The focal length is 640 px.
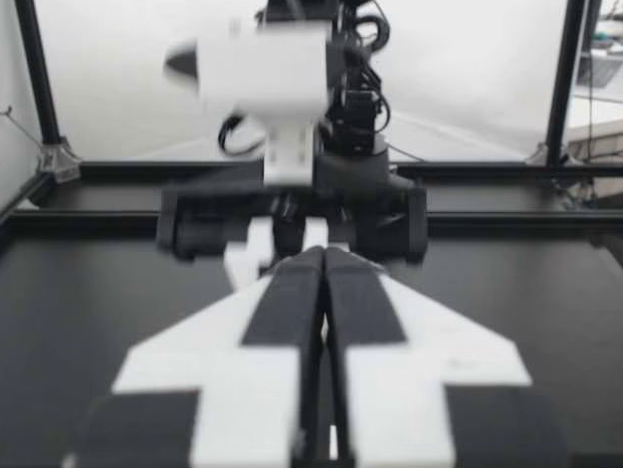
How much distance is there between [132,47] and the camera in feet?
3.011

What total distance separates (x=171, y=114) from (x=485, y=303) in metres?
0.583

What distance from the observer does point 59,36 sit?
0.881m

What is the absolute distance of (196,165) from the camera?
91.8cm

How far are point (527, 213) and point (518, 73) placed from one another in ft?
0.829

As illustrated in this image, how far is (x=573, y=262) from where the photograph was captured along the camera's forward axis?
0.685 m

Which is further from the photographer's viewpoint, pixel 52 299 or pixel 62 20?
pixel 62 20

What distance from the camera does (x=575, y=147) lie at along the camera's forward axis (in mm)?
1017

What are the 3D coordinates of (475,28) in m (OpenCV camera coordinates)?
(0.232, -0.292, 0.893)

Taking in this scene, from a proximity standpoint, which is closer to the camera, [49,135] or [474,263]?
[474,263]

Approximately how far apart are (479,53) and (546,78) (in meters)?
0.102

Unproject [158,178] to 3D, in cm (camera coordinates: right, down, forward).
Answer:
(-21.7, -7.9, 91.0)

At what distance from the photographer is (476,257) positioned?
2.290 feet

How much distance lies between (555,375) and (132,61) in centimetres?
71.5

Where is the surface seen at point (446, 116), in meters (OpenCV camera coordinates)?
(0.208, -0.182, 0.974)

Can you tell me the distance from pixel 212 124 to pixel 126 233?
0.301m

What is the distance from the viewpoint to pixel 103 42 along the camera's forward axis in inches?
35.54

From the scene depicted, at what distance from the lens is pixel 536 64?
88.2cm

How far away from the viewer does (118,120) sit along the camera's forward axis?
0.960m

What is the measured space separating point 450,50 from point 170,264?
0.518 meters

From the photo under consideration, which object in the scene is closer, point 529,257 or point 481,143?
point 529,257
